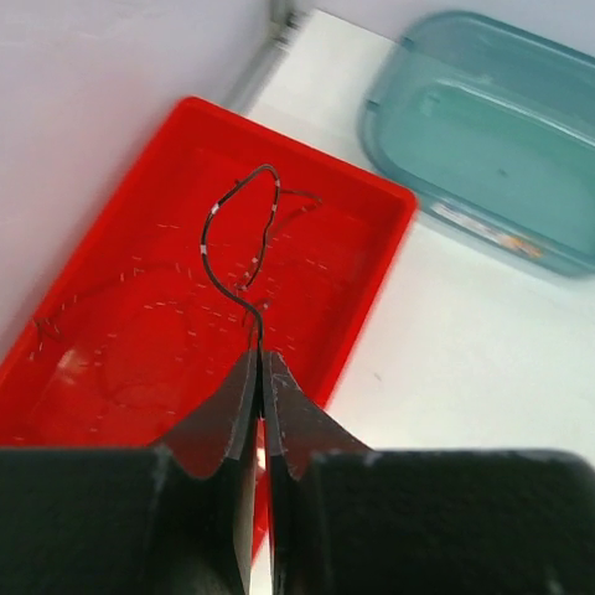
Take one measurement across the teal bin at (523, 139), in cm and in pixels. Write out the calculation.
Physical size ≈ 24.4 cm
Edges: (490, 242), (567, 48)
Size in pixels = √((567 − 490)² + (242 − 48)²) = 209 px
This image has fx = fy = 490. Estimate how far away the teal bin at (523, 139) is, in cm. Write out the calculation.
Distance = focal length × physical size ÷ size in pixels = 490 × 24.4 ÷ 209 = 57.2 cm
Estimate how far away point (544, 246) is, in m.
0.500
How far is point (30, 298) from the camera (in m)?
0.494
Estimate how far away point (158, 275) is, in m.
0.558
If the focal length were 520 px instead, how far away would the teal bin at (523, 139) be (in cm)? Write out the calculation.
Distance = focal length × physical size ÷ size in pixels = 520 × 24.4 ÷ 209 = 60.7 cm
